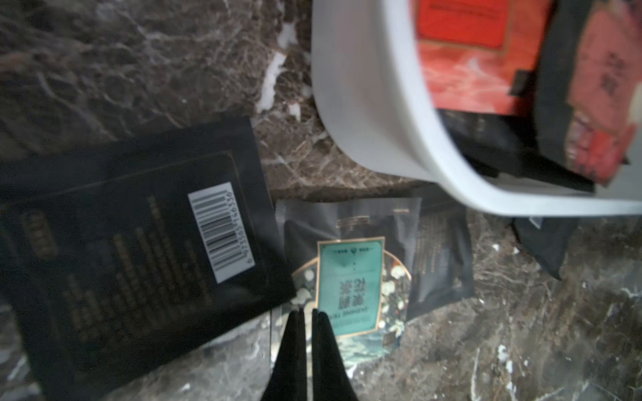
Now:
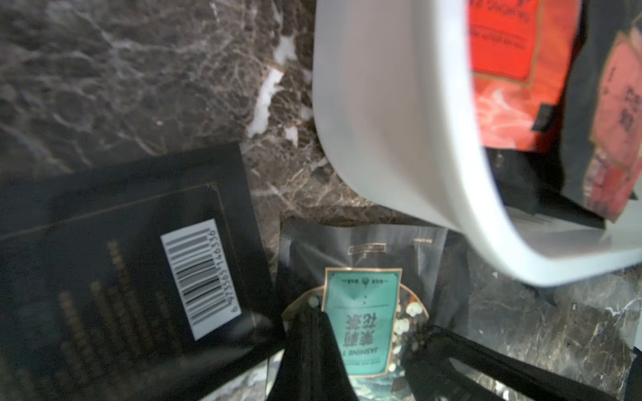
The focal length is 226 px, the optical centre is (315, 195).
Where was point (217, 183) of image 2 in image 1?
[232, 152]
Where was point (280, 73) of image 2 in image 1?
[283, 56]
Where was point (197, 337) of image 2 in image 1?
[218, 280]
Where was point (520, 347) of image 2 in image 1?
[524, 320]
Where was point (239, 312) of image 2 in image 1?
[253, 263]
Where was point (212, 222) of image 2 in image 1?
[228, 184]
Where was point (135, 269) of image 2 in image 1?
[168, 220]
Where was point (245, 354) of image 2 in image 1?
[258, 300]
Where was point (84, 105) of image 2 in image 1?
[126, 86]
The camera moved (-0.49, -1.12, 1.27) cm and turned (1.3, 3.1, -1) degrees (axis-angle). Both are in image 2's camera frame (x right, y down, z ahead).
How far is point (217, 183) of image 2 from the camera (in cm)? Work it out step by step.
Same point in image 1: (232, 152)
Lens distortion: small
Without the rotation = (232, 152) rotated by (-1.3, -3.1, 1) degrees = (219, 155)
Parallax in y = 155 - 183 = -28 px
Pixels from centre = 155 - 195 = -40 px
Depth = (focal length × move down - pixels from centre × move ahead) / parallax = (226 × (-1.12) - (-40) × 1.27) / (-28) = (-253.12 - (-50.8)) / (-28) = -202.32 / (-28) = 7.2 cm
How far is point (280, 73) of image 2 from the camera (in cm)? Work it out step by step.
Same point in image 1: (283, 56)
Lens distortion: small, but non-square pixels can throw off triangulation
Depth by eye ≈ 8.5 cm
